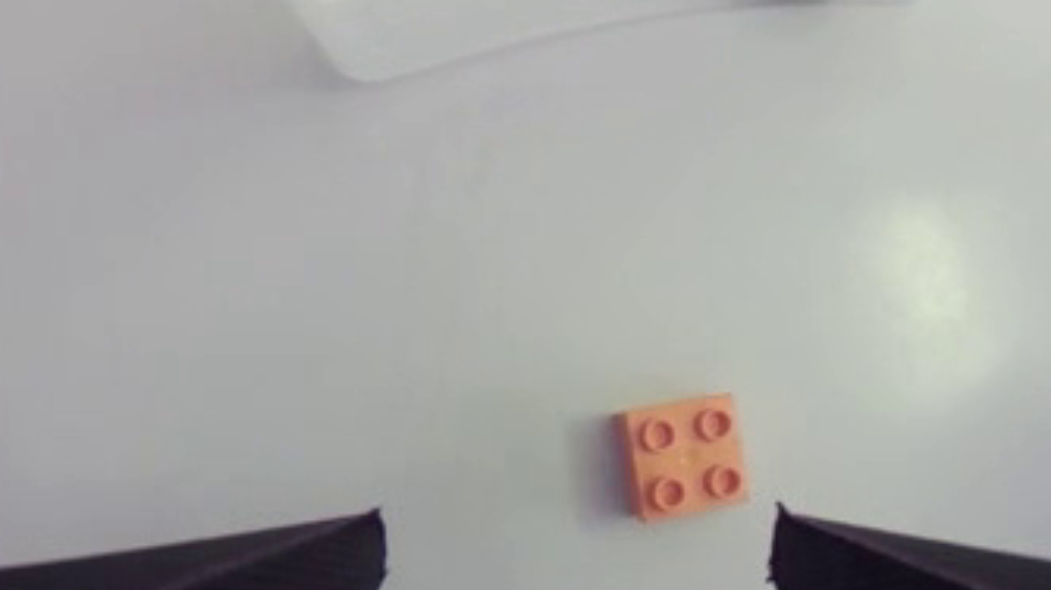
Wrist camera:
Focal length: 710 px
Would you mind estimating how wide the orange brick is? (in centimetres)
3.5 cm

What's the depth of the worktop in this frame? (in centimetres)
20.0 cm

